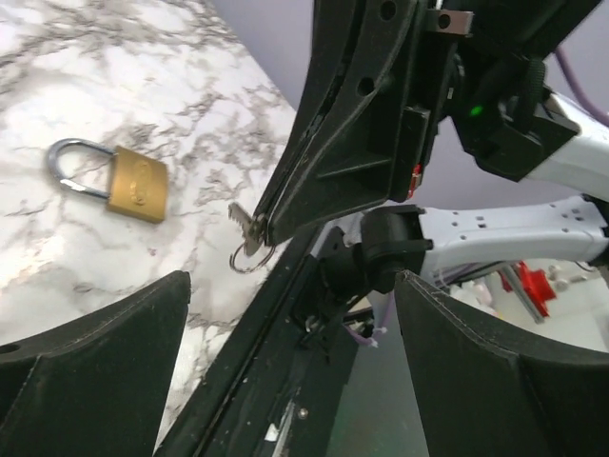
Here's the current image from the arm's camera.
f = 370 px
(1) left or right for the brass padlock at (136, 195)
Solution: left
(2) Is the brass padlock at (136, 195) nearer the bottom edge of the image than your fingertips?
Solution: no
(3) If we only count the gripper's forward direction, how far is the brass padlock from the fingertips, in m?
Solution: 0.159
